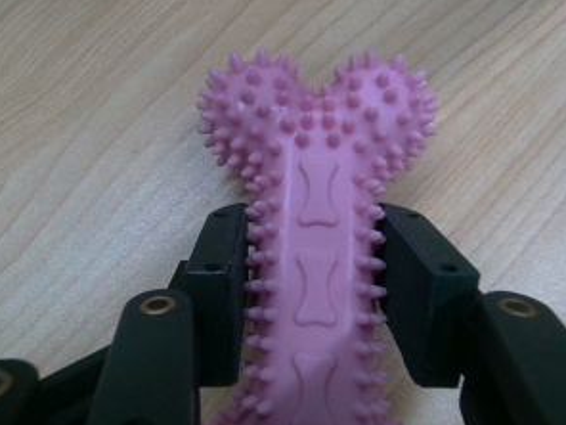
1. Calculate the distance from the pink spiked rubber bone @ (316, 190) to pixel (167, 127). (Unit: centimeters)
about 7 centimeters
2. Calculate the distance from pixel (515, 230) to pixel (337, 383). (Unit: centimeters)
about 8 centimeters
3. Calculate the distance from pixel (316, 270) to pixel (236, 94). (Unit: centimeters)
about 4 centimeters
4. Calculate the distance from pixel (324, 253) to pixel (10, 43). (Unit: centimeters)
about 13 centimeters
